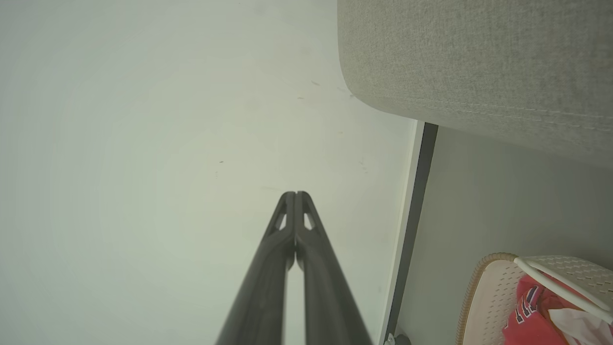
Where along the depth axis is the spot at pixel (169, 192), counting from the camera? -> It's 24.9in away.
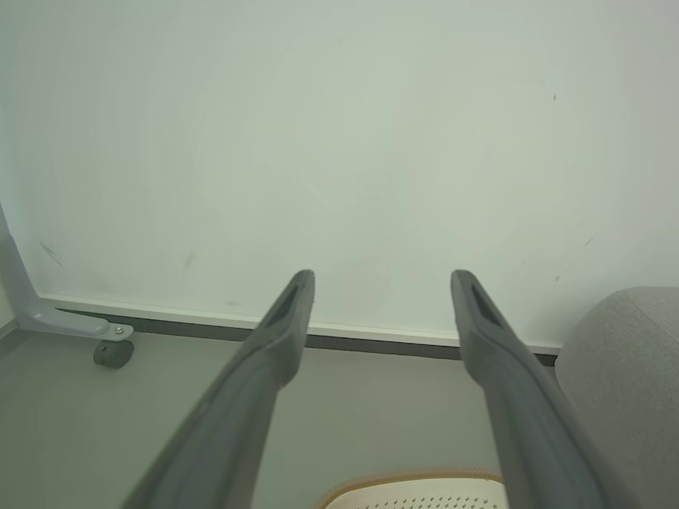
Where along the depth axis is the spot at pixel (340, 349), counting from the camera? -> It's 31.0in away.
